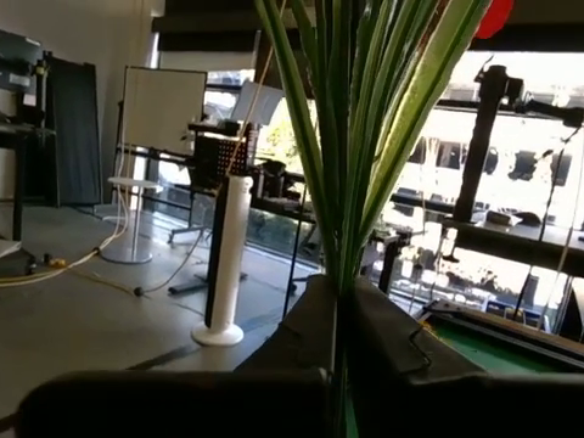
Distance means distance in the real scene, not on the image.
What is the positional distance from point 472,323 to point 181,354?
5.979ft

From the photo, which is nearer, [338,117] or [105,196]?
[338,117]

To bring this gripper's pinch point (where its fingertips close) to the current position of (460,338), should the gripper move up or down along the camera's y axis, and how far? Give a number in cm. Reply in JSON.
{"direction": "down", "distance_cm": 16.7}

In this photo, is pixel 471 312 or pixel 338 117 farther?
pixel 471 312

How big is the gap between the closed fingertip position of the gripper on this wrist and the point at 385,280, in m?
2.302

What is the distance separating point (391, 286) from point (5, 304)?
232.2cm

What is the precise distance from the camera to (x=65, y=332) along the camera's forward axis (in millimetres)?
2171

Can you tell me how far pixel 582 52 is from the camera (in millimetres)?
2853

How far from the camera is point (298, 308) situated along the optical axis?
0.081 metres

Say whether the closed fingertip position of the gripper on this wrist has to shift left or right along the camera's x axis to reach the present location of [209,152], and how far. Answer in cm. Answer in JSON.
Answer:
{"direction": "left", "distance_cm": 53.7}

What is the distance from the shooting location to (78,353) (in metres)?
2.010

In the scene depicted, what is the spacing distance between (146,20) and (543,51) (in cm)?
435.7

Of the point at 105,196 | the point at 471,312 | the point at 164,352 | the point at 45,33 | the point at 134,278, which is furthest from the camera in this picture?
the point at 105,196

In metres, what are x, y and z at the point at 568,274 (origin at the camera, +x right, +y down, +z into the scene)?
(0.615, 0.123, 0.847)

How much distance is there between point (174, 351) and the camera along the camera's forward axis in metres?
2.172

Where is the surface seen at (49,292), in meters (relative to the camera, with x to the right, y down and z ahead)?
(-1.594, 0.484, 2.620)

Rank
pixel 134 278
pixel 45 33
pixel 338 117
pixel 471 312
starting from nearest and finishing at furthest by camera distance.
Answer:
pixel 338 117, pixel 471 312, pixel 134 278, pixel 45 33

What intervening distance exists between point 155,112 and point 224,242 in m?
2.680

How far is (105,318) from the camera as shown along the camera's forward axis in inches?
94.95

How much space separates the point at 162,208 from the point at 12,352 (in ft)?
9.729

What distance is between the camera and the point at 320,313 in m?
0.079

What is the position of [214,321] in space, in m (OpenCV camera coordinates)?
(-0.459, 0.614, 2.360)

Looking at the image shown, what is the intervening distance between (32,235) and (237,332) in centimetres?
243.8

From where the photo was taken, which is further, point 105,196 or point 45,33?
point 105,196

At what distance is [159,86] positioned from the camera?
14.077ft

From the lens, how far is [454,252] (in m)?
1.065

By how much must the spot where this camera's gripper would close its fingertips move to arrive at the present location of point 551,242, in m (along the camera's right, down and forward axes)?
(0.576, 0.034, 0.759)
